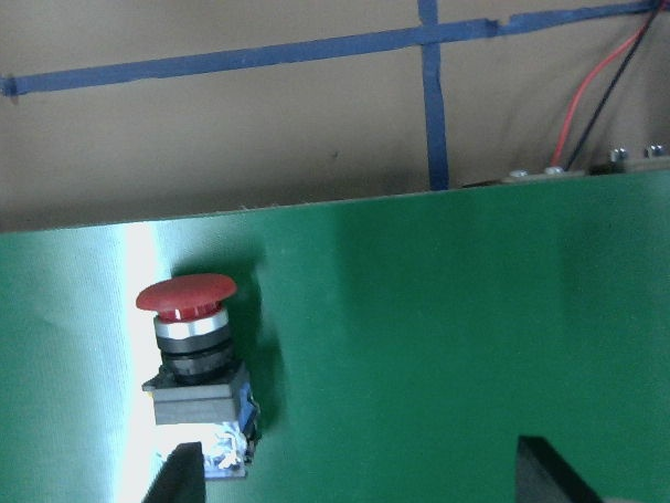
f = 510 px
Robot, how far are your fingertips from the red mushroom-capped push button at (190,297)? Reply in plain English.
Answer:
The red mushroom-capped push button at (190,297) sits 3.4 inches from the gripper's fingertips.
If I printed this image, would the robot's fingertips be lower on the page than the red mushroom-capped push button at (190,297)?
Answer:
Yes.
